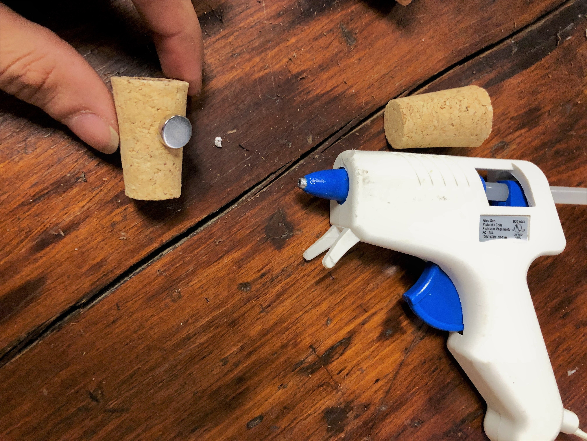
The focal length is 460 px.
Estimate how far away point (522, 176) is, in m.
0.187
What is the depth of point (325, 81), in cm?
19.3
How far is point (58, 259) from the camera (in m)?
0.173
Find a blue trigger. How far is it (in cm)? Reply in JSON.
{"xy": [435, 300], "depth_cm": 18.6}
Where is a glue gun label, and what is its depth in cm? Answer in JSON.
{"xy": [503, 227], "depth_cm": 17.8}
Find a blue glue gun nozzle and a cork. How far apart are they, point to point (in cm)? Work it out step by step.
Blue glue gun nozzle: pixel (326, 184), depth ≈ 17.0 cm
Cork: pixel (143, 135), depth ≈ 15.7 cm
Offset in the image plane ≈ 6.6 cm
Depth offset = 17.0 - 15.7 = 1.3 cm
Total distance = sqrt(offset in the image plane^2 + depth offset^2) = sqrt(6.6^2 + 1.3^2) = 6.7 cm
